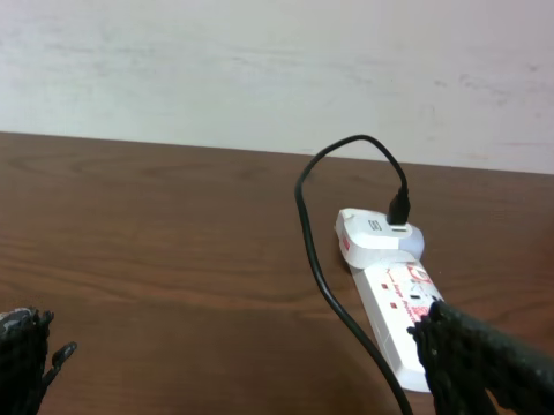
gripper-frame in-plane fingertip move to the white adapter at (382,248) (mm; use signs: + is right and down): (136, 99)
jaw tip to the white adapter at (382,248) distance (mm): 271
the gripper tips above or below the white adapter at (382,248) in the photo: below
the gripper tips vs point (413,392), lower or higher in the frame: higher
